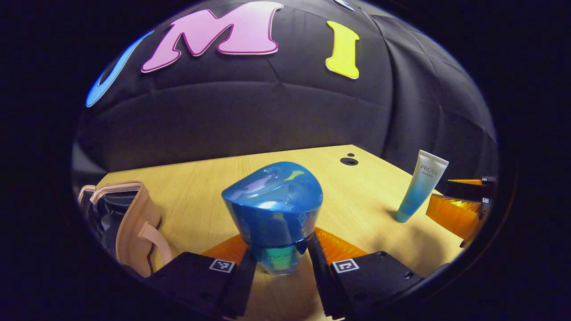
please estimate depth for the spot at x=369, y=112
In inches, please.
The estimated depth of the spot at x=369, y=112 from the camera is 18.6 in.
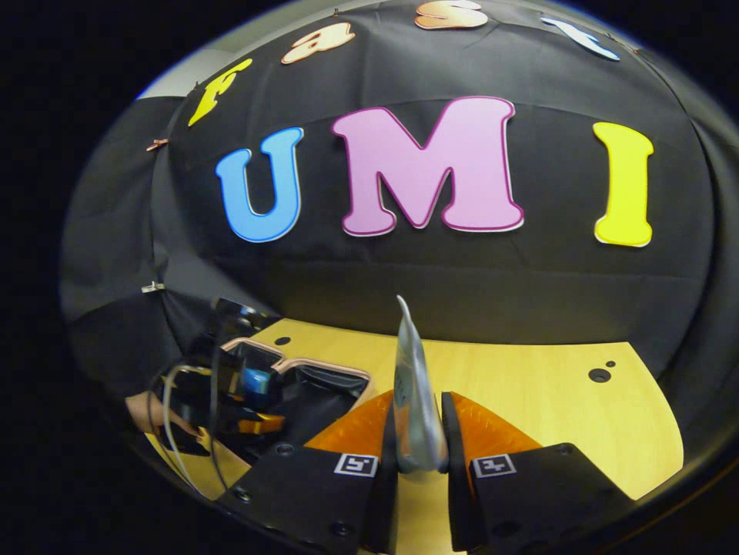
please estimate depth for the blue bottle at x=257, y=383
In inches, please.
The estimated depth of the blue bottle at x=257, y=383 from the camera is 16.8 in.
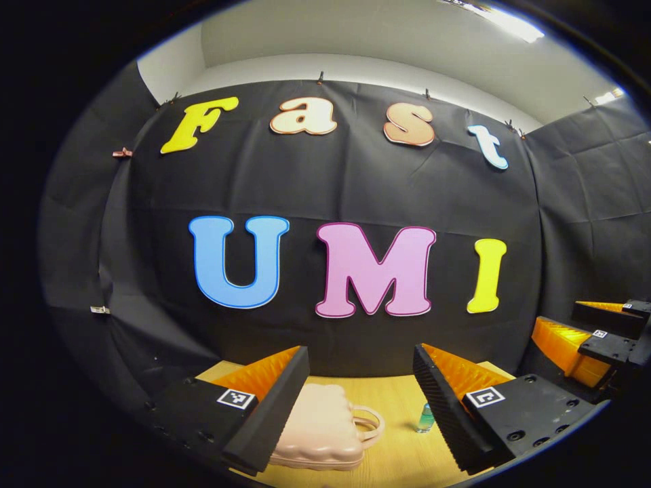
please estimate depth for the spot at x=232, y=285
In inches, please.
The estimated depth of the spot at x=232, y=285 from the camera is 24.6 in.
